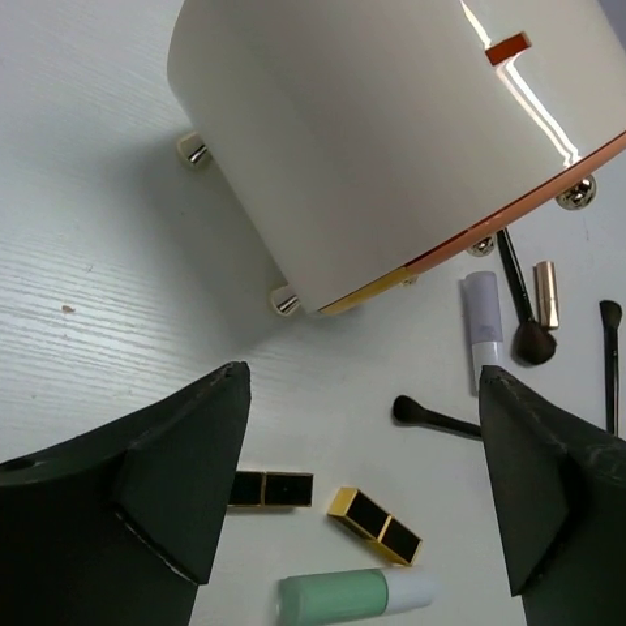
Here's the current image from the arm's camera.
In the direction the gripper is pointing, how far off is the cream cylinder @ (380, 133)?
122 millimeters.

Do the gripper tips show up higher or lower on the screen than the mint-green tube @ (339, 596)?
Higher.

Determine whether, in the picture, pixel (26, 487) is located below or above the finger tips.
Below.

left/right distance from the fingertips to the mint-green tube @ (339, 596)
Left 22 millimeters.

